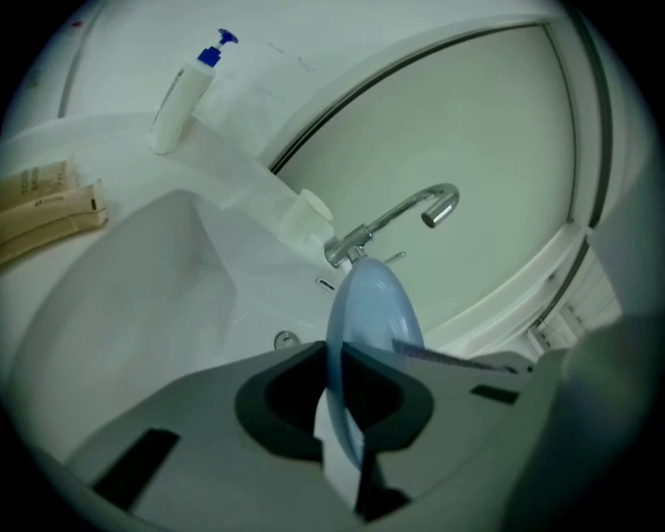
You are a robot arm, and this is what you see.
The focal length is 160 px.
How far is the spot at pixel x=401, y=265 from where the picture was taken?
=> 64.3 centimeters
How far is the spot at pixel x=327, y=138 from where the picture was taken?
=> 34.7 centimeters
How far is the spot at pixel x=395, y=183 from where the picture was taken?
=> 43.0 centimeters
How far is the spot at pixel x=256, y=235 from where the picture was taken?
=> 23.1 centimeters
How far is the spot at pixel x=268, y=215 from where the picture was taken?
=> 25.2 centimeters
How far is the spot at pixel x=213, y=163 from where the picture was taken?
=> 20.8 centimeters
